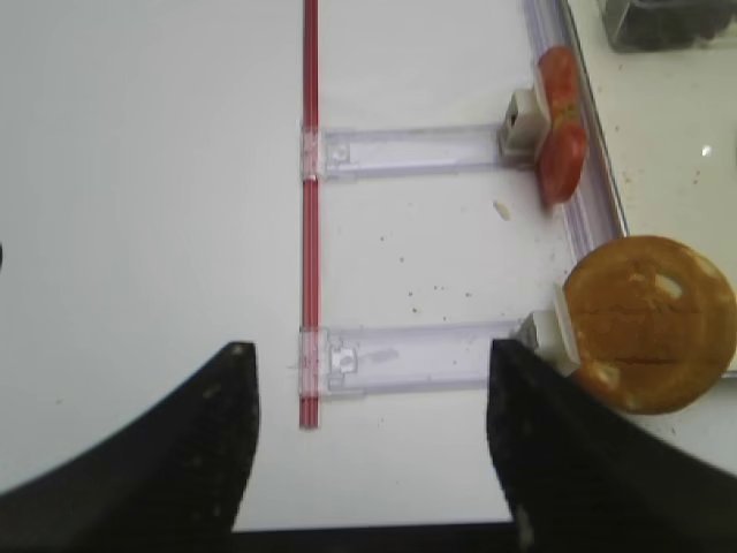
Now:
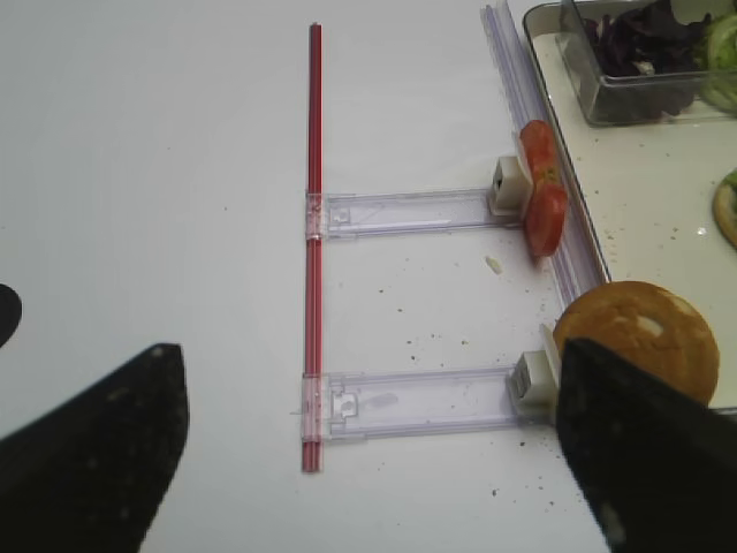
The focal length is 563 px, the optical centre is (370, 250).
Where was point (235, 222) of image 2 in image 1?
[224, 161]
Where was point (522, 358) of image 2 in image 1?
[530, 317]
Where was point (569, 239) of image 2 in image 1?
[584, 182]
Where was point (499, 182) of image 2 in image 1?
[513, 118]
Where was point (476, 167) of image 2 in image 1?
[486, 99]
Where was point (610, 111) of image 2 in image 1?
[639, 34]
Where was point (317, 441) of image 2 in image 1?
[315, 397]
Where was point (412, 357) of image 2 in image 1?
[414, 310]
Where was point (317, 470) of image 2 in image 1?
[315, 426]
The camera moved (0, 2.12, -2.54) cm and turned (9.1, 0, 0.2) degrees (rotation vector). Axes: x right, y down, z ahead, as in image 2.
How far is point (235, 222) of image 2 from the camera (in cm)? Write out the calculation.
Same point in image 1: (224, 161)
Lens distortion: small
Without the rotation = (224, 161) rotated by (-9.1, 0, -0.2) degrees = (226, 252)
Shift in y = 252 - 222 = 30 px
Pixels from centre = 252 - 250 = 2 px
Depth = (focal length * move down - pixels from centre * move ahead) / shift = (563 * 2.12 - 2 * (-2.54)) / 30 = (1193.56 - (-5.08)) / 30 = 1198.64 / 30 = 40.0 cm
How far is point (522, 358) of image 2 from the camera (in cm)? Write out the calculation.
Same point in image 1: (530, 317)
Lens distortion: small
Without the rotation = (530, 317) rotated by (-9.1, 0, -0.2) degrees = (536, 410)
Shift in y = 410 - 358 = 52 px
Pixels from centre = 410 - 250 = 160 px
Depth = (focal length * move down - pixels from centre * move ahead) / shift = (563 * 2.12 - 160 * (-2.54)) / 52 = (1193.56 - (-406.4)) / 52 = 1599.96 / 52 = 30.8 cm
